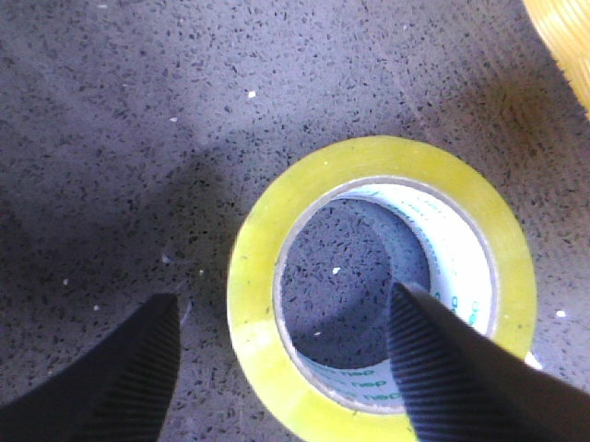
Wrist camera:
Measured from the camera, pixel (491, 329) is 16.7 centimeters away.
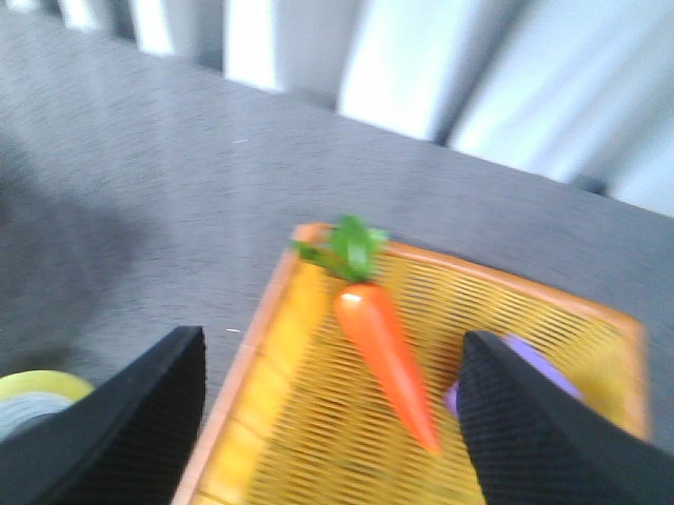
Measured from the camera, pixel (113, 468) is 7.0 centimeters away.
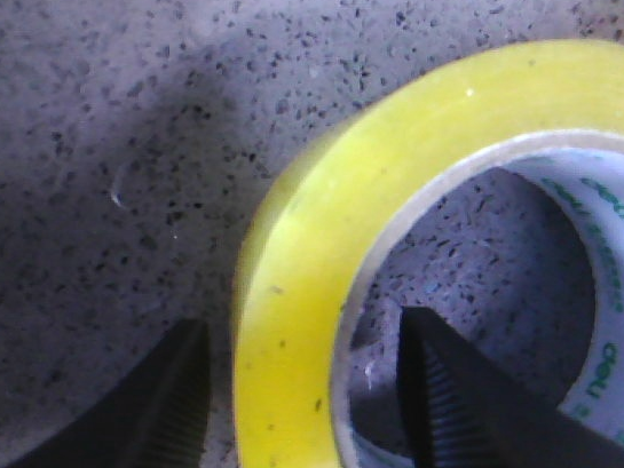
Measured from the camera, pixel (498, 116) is 9.1 centimeters away.
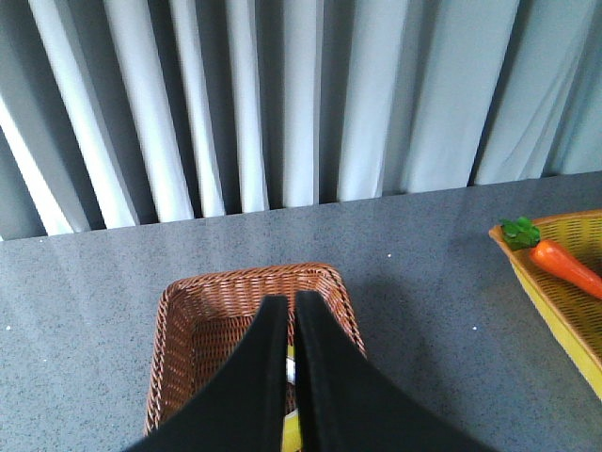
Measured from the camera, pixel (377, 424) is 6.3 centimeters away.
